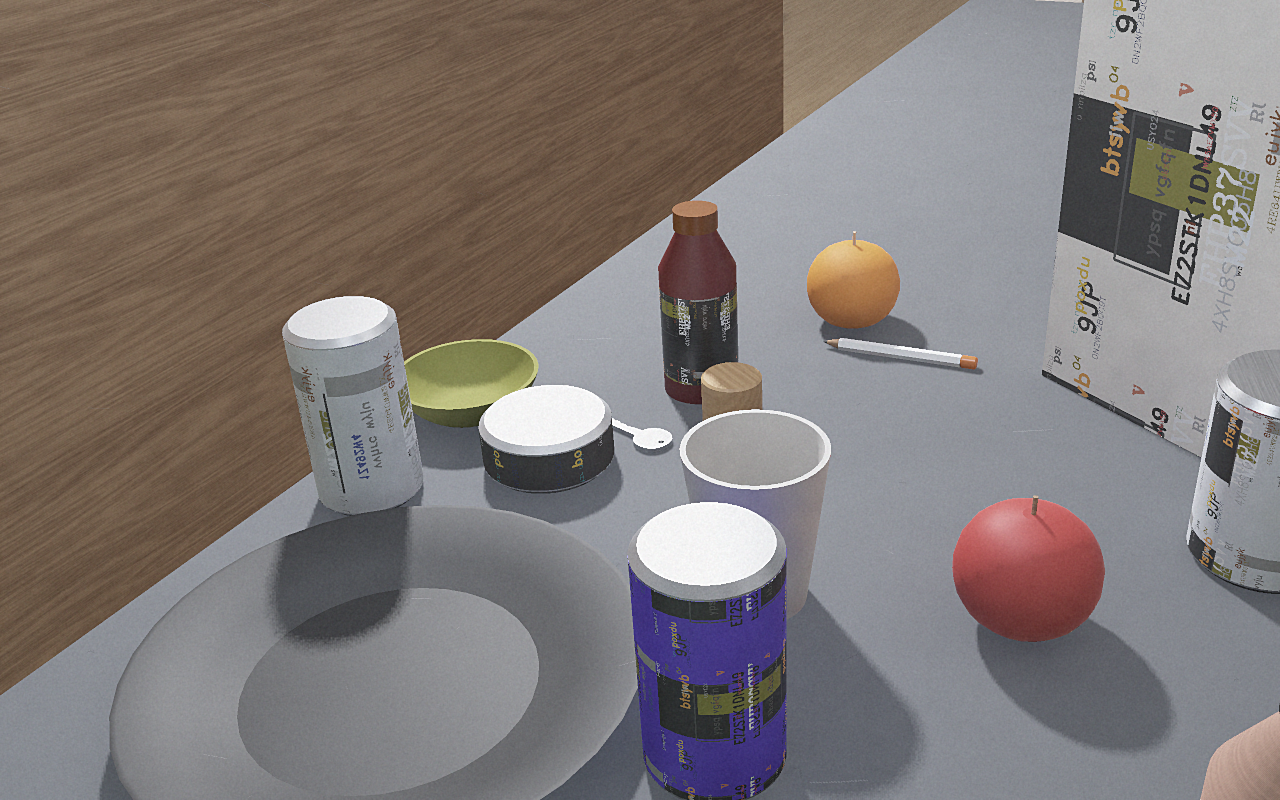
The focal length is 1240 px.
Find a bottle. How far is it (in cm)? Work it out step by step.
Position in the image: (696, 301)
Endpoints: (660, 304), (736, 300)
Apparent span = sqrt((736 - 660)**2 + (304 - 300)**2) = 76 px
Real span ~ 5.1 cm
Distance from the camera = focal length * real span / apparent span = 1240 * 5.1 / 76 = 83.2 cm
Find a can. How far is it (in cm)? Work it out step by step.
Position in the image: (547, 439)
Endpoints: (481, 446), (612, 432)
Apparent span = sqrt((612 - 481)**2 + (446 - 432)**2) = 132 px
Real span ~ 8.2 cm
Distance from the camera = focal length * real span / apparent span = 1240 * 8.2 / 132 = 77.0 cm
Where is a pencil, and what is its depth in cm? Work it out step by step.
Position in the image: (904, 353)
Endpoints: (824, 341), (977, 363)
Apparent span = sqrt((977 - 824)**2 + (363 - 341)**2) = 155 px
Real span ~ 11.1 cm
Distance from the camera = focal length * real span / apparent span = 1240 * 11.1 / 155 = 88.8 cm
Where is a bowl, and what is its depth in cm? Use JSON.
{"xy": [466, 379], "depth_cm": 89.6}
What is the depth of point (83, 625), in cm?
107.7
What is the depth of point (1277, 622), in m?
0.632
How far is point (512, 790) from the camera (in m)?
0.542
